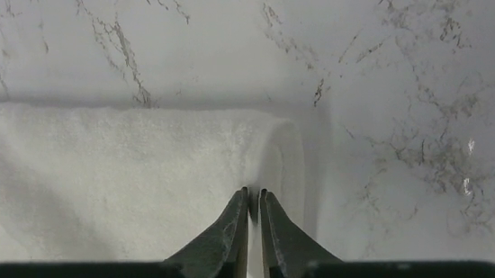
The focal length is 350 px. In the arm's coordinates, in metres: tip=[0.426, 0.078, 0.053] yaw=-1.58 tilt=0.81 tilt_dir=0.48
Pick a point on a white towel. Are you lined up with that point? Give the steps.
White towel: pixel (76, 184)
Spot straight below the gripper: (268, 191)
Gap right in the image: about -0.155 m
Gap up in the image: about -0.018 m
Image right, in the arm's axes = (cos(yaw), sin(yaw)) = (cos(-1.58), sin(-1.58)) = (-0.009, -1.000)
Image up, in the arm's axes = (-sin(yaw), cos(yaw)) = (1.000, -0.009)
Move = gap right * image right + gap up * image up = -0.155 * (-0.009, -1.000) + (-0.018) * (1.000, -0.009) = (-0.017, 0.155) m
New position = tip + move = (0.426, 0.078) + (-0.017, 0.155) = (0.409, 0.233) m
Length of the move = sqrt((-0.017)^2 + 0.155^2) = 0.156 m
Lined up (within 0.02 m)? 0.156 >= 0.02, so no
